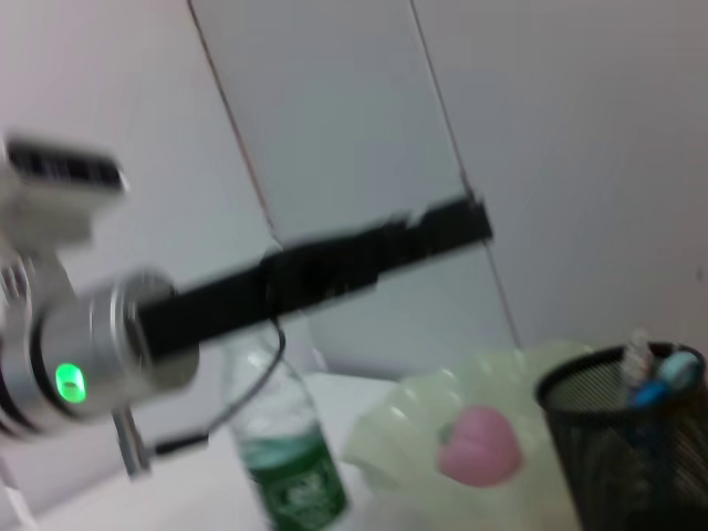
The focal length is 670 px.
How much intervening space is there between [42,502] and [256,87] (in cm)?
53.2

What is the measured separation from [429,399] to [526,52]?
0.928 ft

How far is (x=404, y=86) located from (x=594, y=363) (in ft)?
1.039

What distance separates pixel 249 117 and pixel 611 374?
598 mm

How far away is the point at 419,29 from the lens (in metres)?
0.551

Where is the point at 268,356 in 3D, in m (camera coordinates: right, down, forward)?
(-0.062, 0.059, 0.442)

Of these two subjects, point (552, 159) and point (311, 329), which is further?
point (311, 329)

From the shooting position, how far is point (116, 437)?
801 millimetres

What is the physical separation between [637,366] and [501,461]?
0.451 ft

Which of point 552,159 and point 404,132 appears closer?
point 552,159

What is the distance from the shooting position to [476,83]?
0.524 meters

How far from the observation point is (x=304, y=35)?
0.685 m

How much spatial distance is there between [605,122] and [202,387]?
23.64 inches

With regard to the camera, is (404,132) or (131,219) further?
(131,219)

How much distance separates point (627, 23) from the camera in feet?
1.353

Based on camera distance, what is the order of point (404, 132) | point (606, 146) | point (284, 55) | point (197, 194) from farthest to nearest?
1. point (197, 194)
2. point (284, 55)
3. point (404, 132)
4. point (606, 146)

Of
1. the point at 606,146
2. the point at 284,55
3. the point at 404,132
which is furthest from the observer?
the point at 284,55

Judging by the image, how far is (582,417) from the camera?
31.0cm

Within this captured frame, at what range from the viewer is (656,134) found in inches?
16.72

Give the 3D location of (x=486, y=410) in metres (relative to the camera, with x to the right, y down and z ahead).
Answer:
(0.089, 0.103, 0.482)

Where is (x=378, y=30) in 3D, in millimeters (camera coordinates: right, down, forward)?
(15, -208, 592)

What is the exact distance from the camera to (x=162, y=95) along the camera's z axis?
2.728ft

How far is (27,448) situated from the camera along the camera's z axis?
74.8cm
